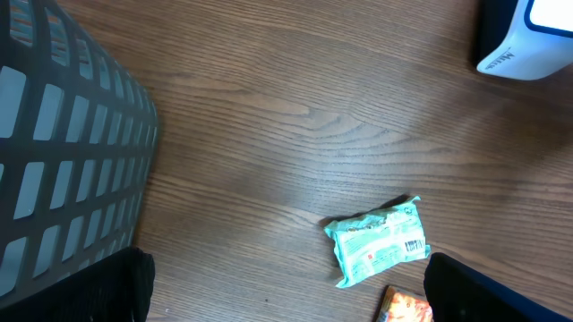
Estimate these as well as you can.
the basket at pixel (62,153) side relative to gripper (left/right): left
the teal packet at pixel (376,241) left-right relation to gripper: right
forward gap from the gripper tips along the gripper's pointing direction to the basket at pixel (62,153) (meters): 0.064
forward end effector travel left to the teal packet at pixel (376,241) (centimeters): 18.9
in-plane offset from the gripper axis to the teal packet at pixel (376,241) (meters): right by 0.102, then down by 0.158
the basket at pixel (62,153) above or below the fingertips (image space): above
